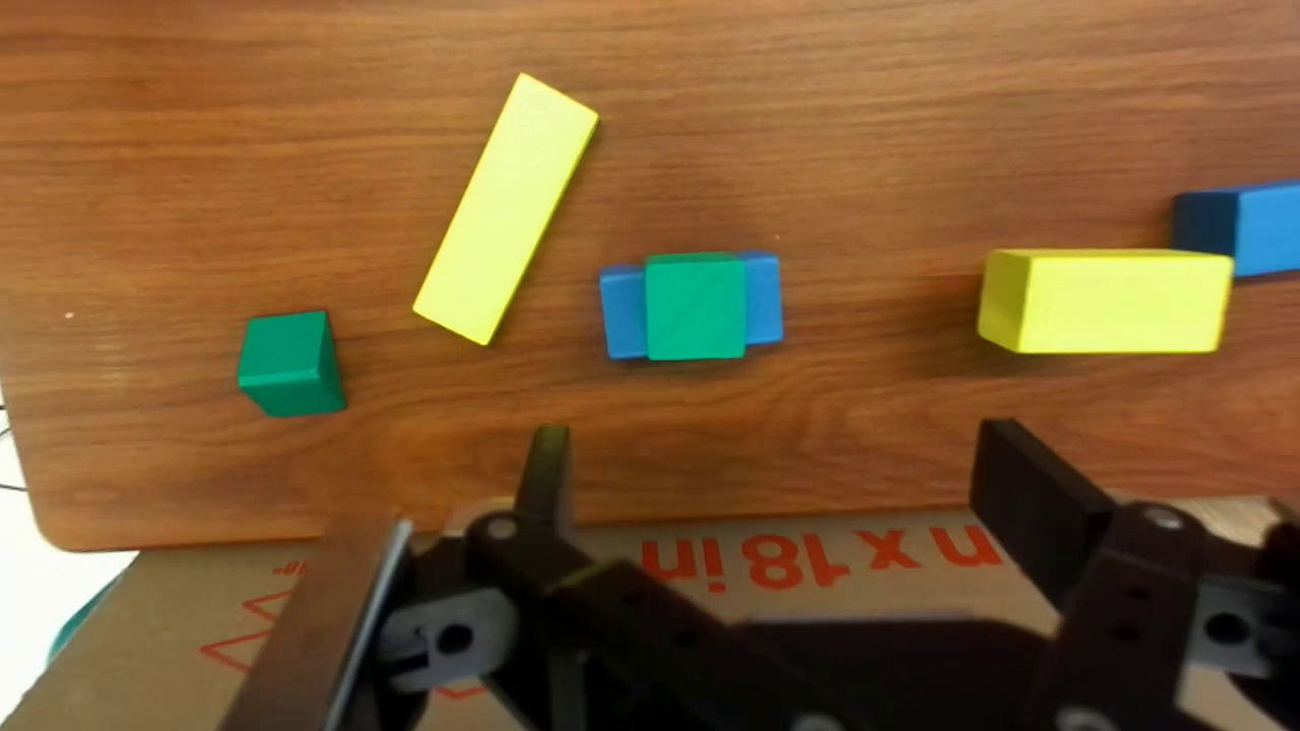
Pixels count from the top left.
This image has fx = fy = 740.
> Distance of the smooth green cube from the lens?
224 millimeters.
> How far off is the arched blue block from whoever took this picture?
249 millimeters.
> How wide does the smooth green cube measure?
29 millimeters.
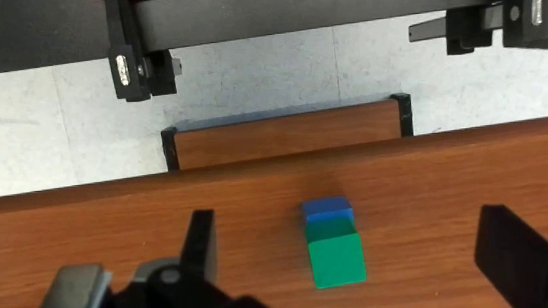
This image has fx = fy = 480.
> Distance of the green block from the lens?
271 millimeters.
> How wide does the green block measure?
29 millimeters.
